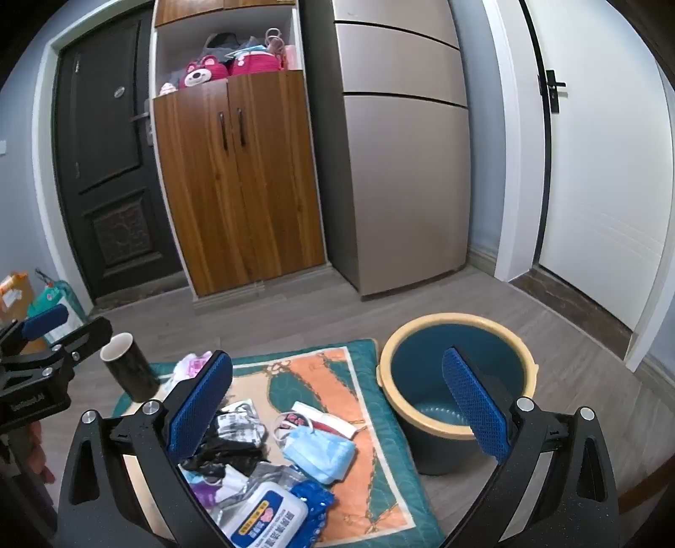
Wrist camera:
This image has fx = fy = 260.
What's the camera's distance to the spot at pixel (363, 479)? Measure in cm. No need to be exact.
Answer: The depth is 24 centimetres.
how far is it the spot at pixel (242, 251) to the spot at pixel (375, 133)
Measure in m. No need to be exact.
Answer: approx 0.66 metres
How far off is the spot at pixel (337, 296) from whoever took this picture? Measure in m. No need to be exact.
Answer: That's 1.05 metres.
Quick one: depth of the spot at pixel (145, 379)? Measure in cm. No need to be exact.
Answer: Maybe 35 centimetres.
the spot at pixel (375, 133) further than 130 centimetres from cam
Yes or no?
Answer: No.
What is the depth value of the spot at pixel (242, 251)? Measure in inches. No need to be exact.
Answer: 39 inches, roughly.
